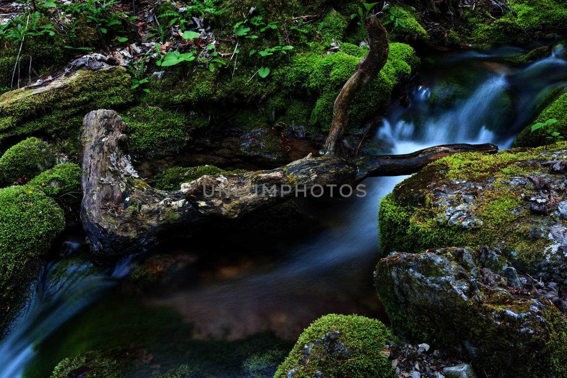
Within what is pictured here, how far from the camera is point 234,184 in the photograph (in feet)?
12.8

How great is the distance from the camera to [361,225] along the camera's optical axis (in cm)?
489

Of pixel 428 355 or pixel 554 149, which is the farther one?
pixel 554 149

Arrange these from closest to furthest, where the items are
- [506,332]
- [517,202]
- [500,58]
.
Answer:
[506,332]
[517,202]
[500,58]

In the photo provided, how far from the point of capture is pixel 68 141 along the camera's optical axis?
5469 mm

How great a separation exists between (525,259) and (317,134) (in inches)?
154

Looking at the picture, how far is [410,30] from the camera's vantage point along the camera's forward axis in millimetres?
6699

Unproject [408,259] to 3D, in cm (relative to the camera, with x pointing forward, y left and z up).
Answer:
(277, -108, -61)

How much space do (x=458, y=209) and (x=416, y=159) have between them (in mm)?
1697

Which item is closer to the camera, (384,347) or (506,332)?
(506,332)

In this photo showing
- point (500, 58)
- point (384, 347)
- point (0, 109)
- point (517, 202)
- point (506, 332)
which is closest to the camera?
point (506, 332)

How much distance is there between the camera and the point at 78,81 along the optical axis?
563 cm

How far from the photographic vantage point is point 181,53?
601cm

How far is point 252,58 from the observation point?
6.18 metres

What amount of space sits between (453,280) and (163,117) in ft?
17.4

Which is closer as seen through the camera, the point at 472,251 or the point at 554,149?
the point at 472,251

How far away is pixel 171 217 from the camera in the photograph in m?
3.98

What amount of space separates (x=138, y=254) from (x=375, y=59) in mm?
4183

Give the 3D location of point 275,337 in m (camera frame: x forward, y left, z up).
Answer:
(3.36, 0.08, -1.56)

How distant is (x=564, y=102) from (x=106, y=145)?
655 cm

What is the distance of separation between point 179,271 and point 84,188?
1622 millimetres

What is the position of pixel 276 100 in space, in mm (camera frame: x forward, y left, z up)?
(6109, 132, 1683)

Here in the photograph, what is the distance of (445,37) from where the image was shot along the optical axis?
7285 millimetres
